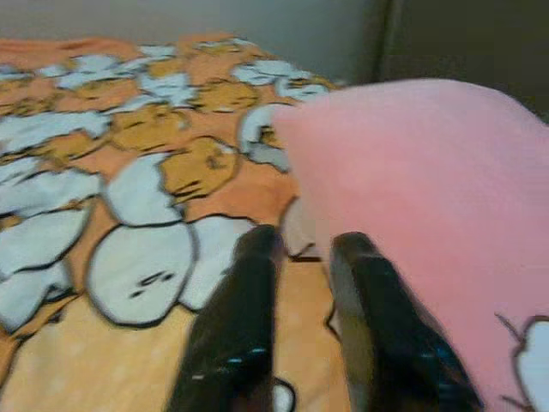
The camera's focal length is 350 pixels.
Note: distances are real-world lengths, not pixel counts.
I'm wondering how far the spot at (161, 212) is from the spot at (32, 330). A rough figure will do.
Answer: 167 millimetres
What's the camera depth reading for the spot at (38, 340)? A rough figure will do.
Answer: 276 millimetres
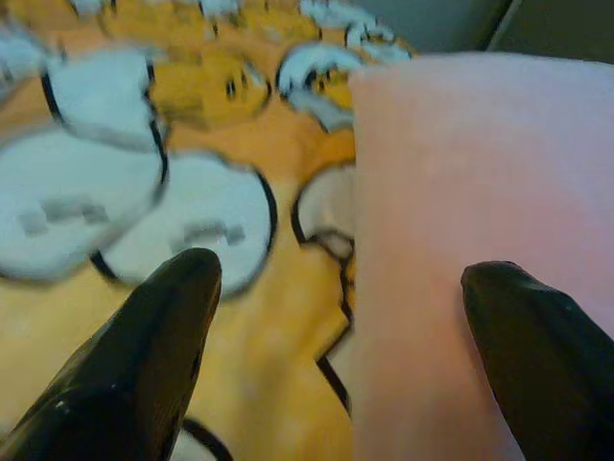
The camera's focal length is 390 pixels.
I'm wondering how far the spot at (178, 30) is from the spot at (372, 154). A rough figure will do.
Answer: 301 millimetres
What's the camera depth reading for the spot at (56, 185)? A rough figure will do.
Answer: 218 millimetres
